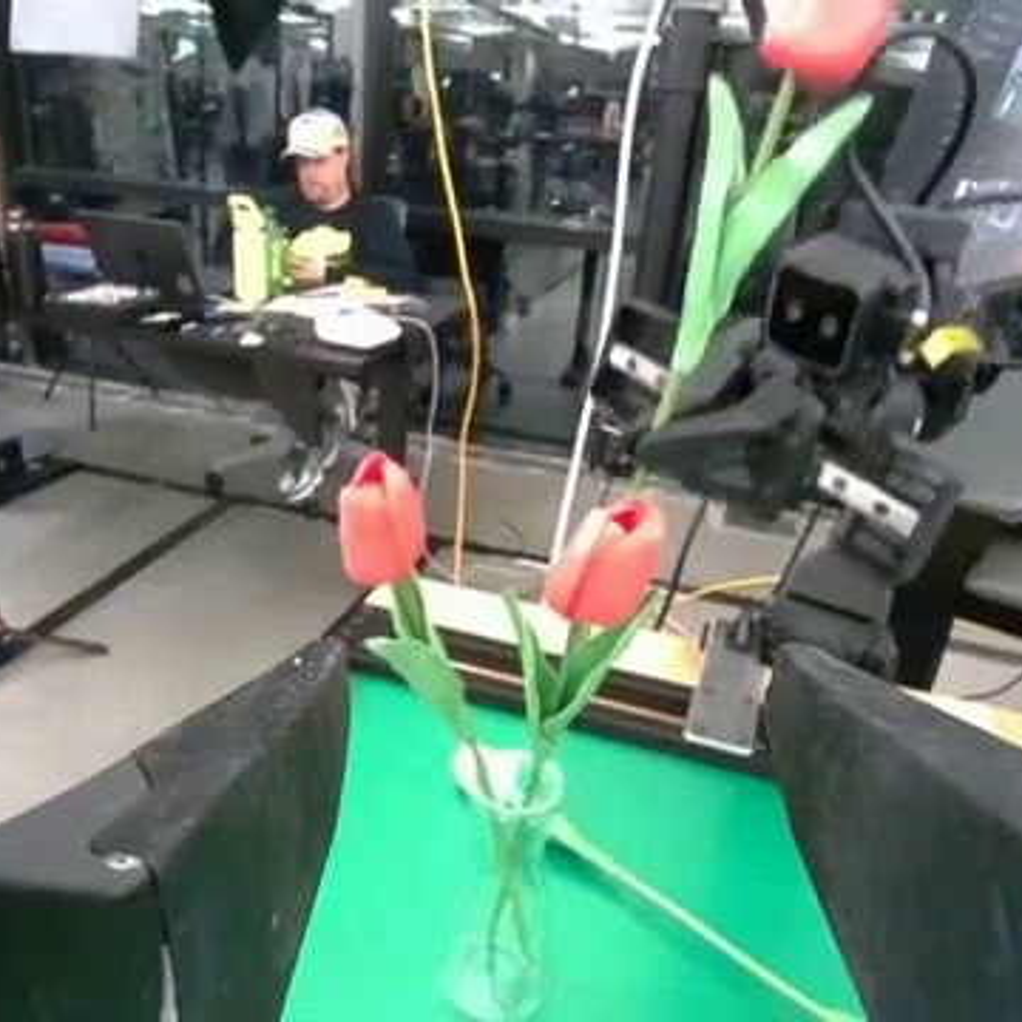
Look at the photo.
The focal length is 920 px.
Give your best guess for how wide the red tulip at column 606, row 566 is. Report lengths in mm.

28 mm

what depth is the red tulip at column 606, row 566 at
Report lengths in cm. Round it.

29 cm

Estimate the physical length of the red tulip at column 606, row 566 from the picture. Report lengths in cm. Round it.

4 cm

